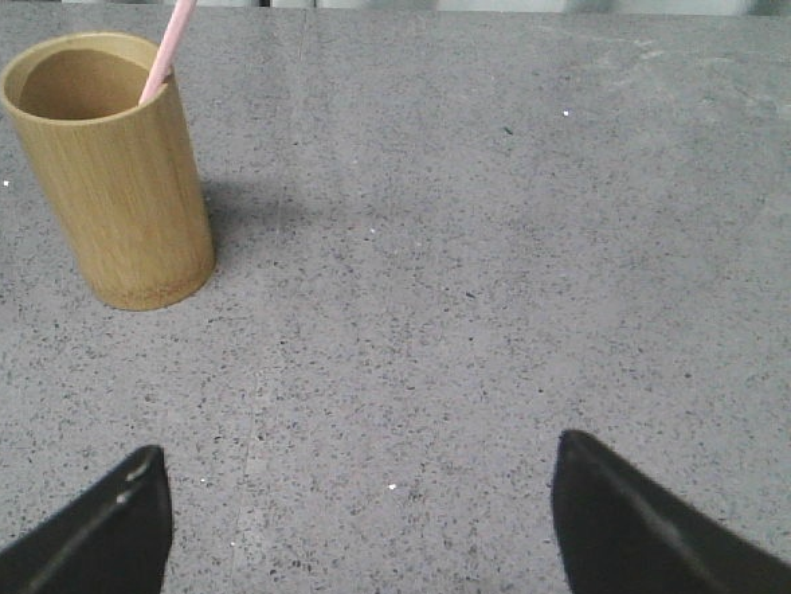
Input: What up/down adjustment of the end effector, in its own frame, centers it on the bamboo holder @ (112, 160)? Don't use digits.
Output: Up one inch.
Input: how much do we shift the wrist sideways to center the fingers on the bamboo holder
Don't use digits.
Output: Left four inches.
